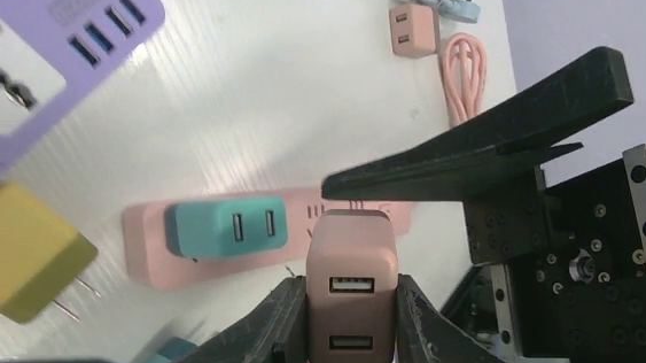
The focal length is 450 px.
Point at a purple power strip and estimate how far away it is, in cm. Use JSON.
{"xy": [77, 7], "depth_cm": 18.3}
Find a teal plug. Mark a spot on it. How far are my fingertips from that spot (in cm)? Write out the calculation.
Where the fingertips would meet: pixel (358, 279), depth ≈ 15.0 cm
Teal plug: pixel (215, 229), depth ≈ 19.2 cm
Forward = object depth - fingertip depth = 19.2 - 15.0 = 4.2 cm
Right of the fingertips ≈ -6.3 cm
Down from the fingertips ≈ -1.7 cm
Distance = √(forward² + right² + down²) = √(4.2² + (-6.3)² + (-1.7)²) = 7.8 cm
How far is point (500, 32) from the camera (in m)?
0.61
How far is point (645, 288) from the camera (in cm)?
15.1
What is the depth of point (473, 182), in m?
0.20
